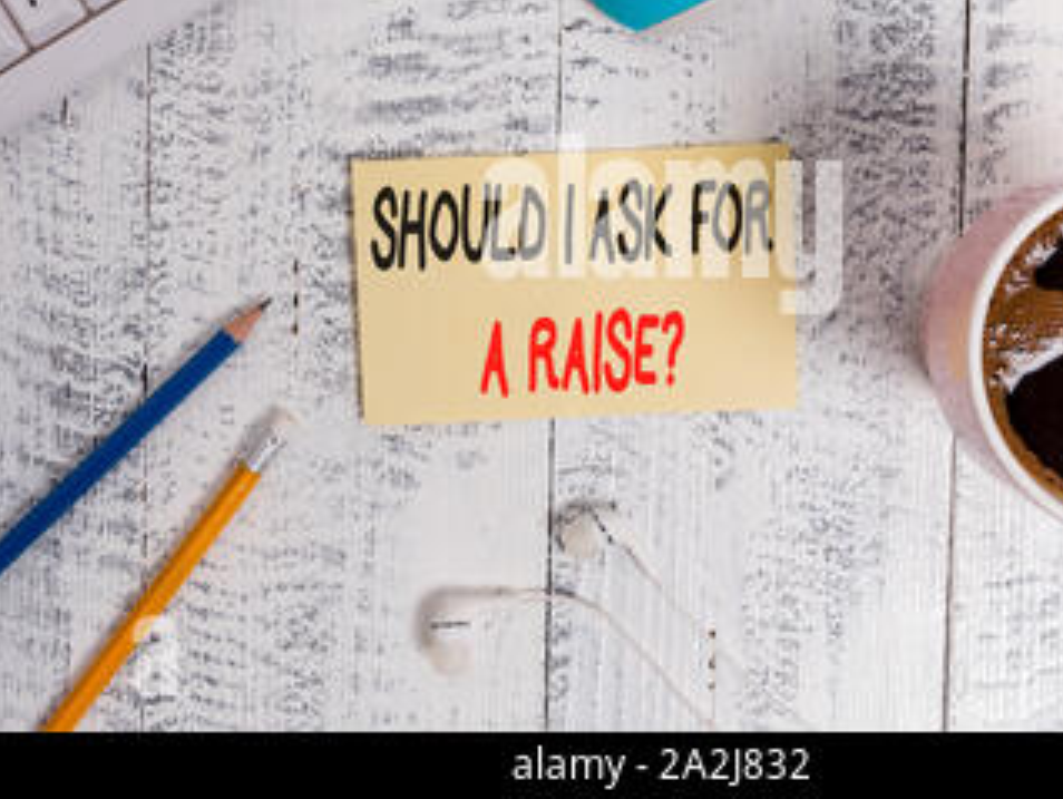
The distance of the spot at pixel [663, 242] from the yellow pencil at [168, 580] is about 0.167 m.
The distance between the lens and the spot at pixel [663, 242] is 0.529 m.
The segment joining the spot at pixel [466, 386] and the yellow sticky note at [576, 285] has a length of 0.042 m.
